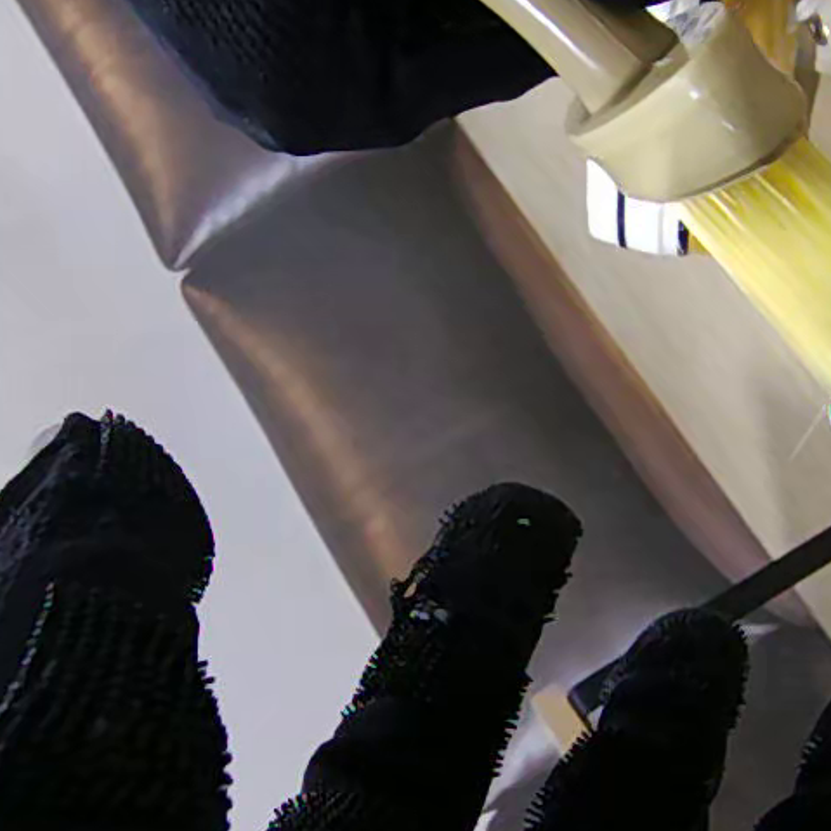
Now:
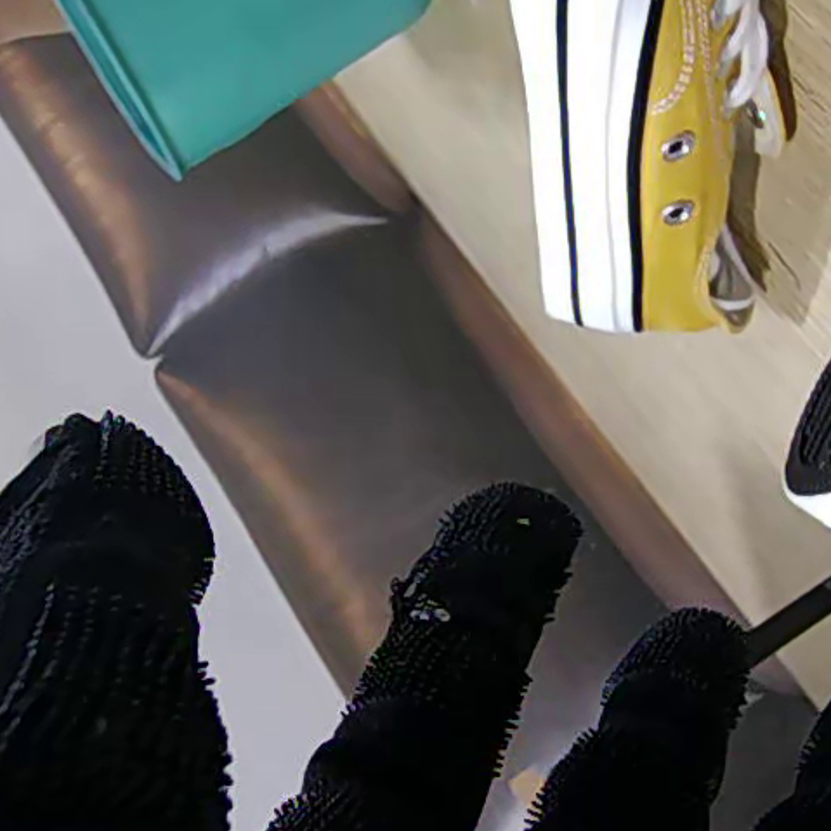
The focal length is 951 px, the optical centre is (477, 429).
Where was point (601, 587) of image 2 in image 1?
[623, 514]
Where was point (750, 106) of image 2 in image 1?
[814, 21]
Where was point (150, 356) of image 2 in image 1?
[176, 268]
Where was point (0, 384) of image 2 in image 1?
[28, 292]
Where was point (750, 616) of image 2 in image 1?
[769, 548]
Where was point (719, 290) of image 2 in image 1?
hidden
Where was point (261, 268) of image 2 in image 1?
[289, 182]
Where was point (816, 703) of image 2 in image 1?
out of view
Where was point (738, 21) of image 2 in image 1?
out of view
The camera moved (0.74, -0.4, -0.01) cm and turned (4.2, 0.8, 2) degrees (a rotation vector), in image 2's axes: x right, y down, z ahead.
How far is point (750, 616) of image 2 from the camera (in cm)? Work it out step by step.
In image 1: (769, 548)
Lens distortion: small
With the camera's turn undone = (769, 548) rotated by (-4.2, -0.8, -2) degrees = (763, 609)
Parallax in x = 763 − 750 = 13 px
Pixels from centre = 763 − 477 = 286 px
Depth = (focal length × move right − pixels from centre × move ahead) ÷ parallax = (951 × 0.74 − 286 × (-0.01)) ÷ 13 = (703.74 − (-2.86)) ÷ 13 = 706.6 ÷ 13 = 54.4 cm
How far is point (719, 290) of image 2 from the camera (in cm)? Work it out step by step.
In image 1: hidden, so can't triangulate
Estimated depth ≈ 31.9 cm
